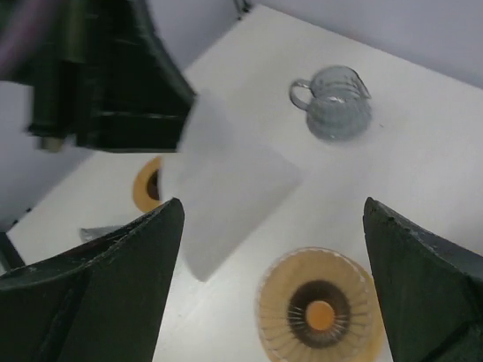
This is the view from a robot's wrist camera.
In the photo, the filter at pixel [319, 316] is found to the right of the gripper.
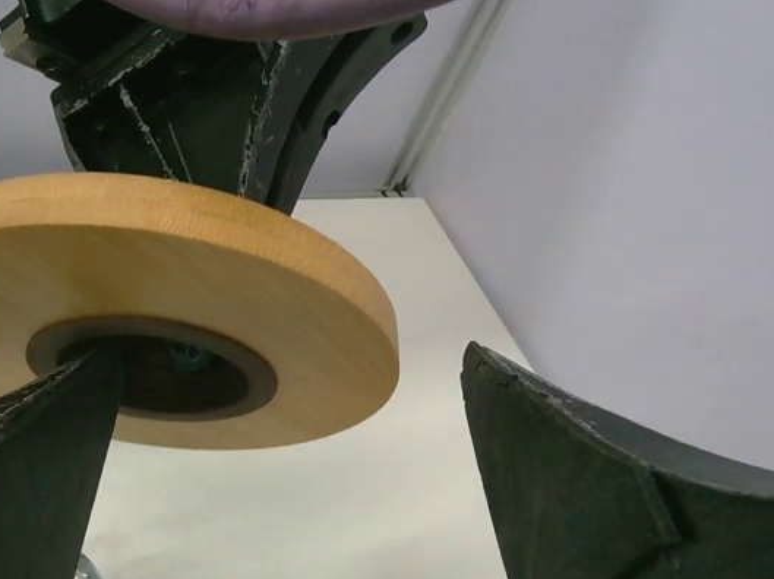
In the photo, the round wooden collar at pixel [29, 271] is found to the left of the gripper.
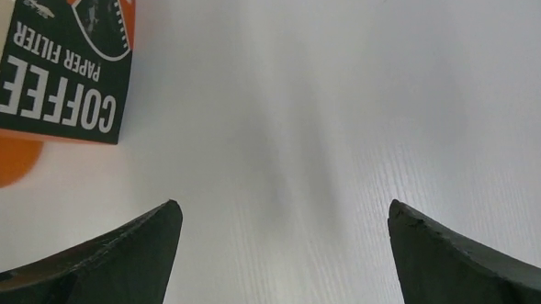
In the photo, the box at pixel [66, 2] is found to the left of the gripper.
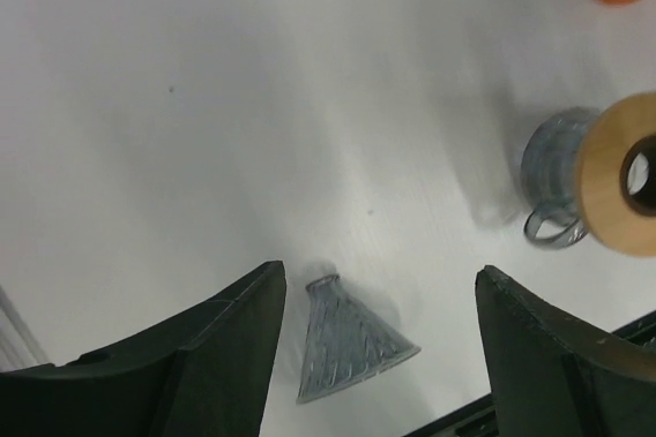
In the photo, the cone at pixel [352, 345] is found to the left of the gripper.
